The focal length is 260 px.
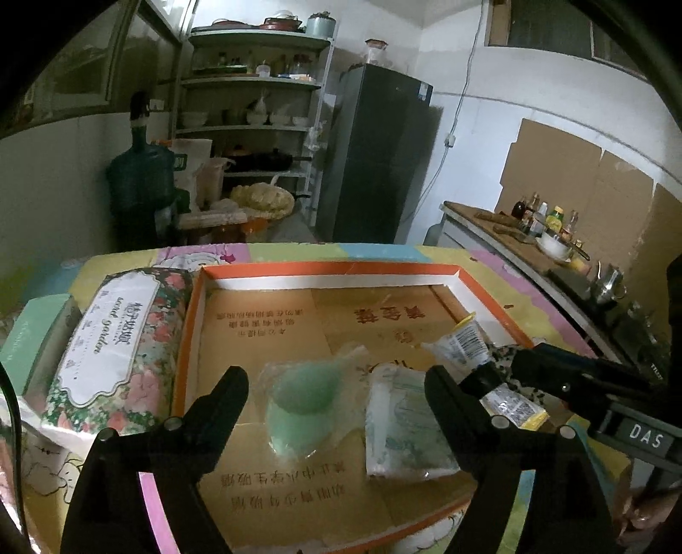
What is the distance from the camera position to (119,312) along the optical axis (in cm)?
11.9

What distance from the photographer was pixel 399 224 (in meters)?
2.146

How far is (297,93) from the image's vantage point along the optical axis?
4.870ft

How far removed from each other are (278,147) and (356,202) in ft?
2.476

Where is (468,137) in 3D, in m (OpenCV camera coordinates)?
(0.905, -1.114, 1.402)

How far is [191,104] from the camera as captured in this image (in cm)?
125.3

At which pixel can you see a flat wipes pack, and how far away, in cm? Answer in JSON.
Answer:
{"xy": [405, 426], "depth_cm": 13.1}

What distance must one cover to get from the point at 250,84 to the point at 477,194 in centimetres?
172.4

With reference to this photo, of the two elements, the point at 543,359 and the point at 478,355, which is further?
the point at 478,355

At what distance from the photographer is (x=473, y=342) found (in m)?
0.169

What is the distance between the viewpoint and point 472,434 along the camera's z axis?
6.6 centimetres

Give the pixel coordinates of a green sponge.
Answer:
(301,403)

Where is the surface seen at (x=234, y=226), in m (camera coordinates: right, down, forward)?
(-0.357, -0.243, 0.822)

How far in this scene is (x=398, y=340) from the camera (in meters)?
0.225

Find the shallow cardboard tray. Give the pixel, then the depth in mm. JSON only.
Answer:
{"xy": [333, 271], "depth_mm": 259}

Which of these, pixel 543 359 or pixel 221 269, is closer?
pixel 543 359

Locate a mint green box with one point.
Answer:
(34,333)

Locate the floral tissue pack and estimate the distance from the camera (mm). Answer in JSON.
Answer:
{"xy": [115, 345], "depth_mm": 101}

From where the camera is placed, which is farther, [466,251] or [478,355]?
[466,251]

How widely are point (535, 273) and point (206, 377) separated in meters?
0.921

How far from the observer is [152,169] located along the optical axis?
0.600 m

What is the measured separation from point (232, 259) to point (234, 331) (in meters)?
0.127
